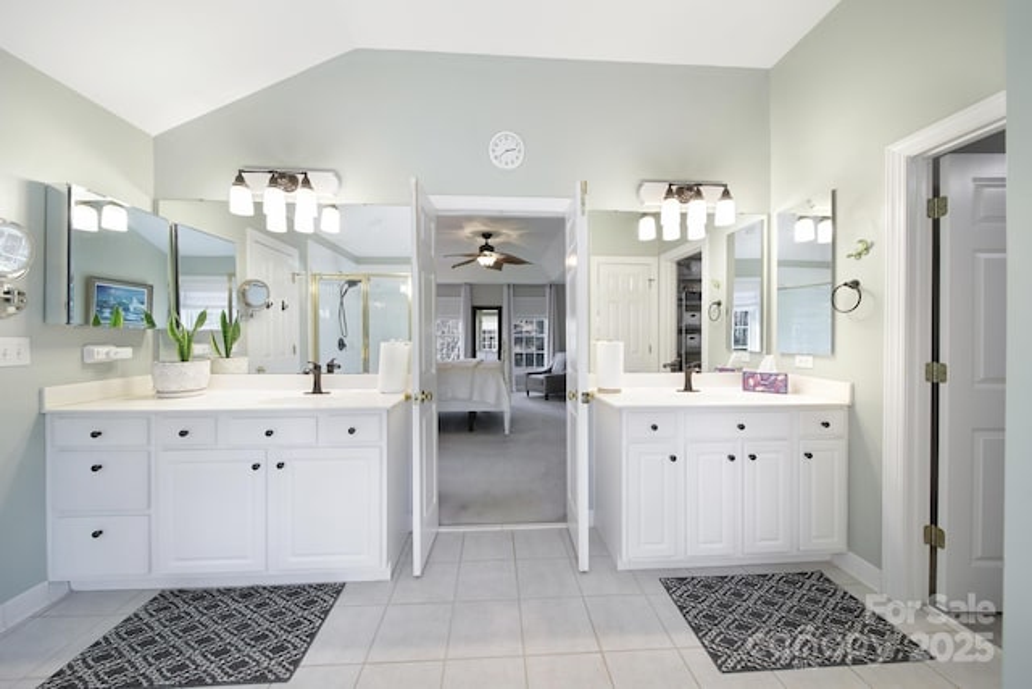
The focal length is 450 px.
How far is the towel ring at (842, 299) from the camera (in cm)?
230.7
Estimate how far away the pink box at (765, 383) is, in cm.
277.1
